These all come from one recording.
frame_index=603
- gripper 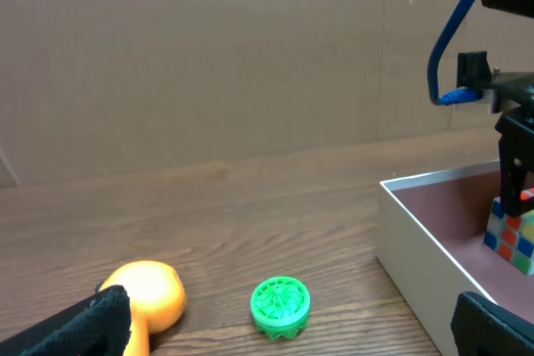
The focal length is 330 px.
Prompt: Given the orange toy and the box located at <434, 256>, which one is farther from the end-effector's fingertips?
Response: orange toy

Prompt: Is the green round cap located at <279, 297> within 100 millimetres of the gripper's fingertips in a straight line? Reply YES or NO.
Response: NO.

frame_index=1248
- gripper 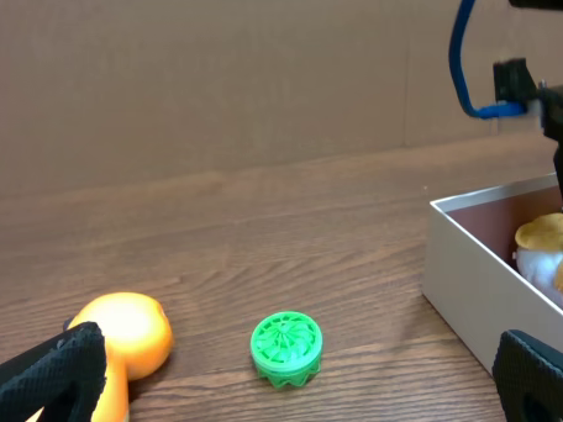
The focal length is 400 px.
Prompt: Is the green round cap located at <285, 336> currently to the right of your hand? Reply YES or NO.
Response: NO.

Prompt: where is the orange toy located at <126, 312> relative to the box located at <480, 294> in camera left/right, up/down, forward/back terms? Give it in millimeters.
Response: left by 238; down by 14; forward by 8

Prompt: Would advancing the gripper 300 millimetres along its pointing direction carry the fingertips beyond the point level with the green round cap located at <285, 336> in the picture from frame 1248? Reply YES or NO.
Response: YES.

